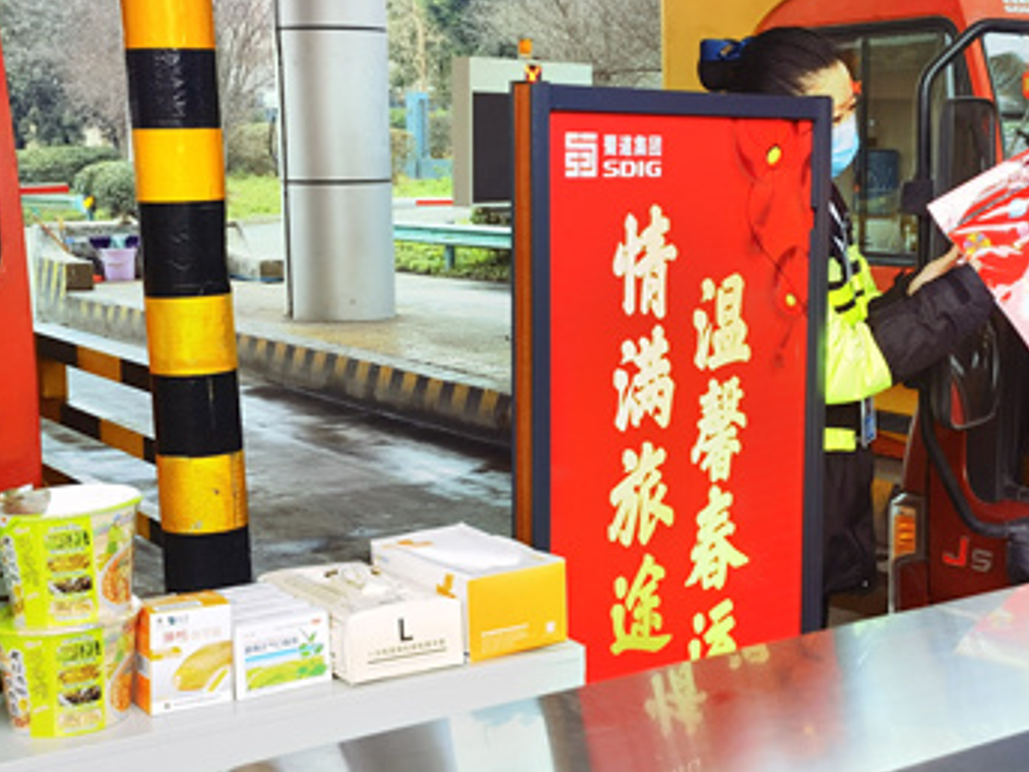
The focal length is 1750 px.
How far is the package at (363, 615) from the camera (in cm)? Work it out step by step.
Edges: (262, 577), (464, 662)
Actual size ~ 24.2 cm
Size in pixels = sqrt((464 - 262)**2 + (662 - 577)**2) = 219 px
Distance from the camera = focal length * actual size / size in pixels = 1750 * 24.2 / 219 = 193.4 cm
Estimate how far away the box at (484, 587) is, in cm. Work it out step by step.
Edges: (373, 565), (565, 565)
Actual size ~ 22.1 cm
Size in pixels = 565 - 373 = 192 px
Distance from the camera = focal length * actual size / size in pixels = 1750 * 22.1 / 192 = 201.4 cm
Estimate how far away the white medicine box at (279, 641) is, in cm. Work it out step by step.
Edges: (261, 581), (261, 696)
Actual size ~ 12.0 cm
Size in pixels = 696 - 581 = 115 px
Distance from the camera = focal length * actual size / size in pixels = 1750 * 12.0 / 115 = 182.6 cm
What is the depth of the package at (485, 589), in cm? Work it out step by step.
Edges: (371, 565), (565, 565)
Actual size ~ 22.1 cm
Size in pixels = 565 - 371 = 194 px
Distance from the camera = focal length * actual size / size in pixels = 1750 * 22.1 / 194 = 199.4 cm
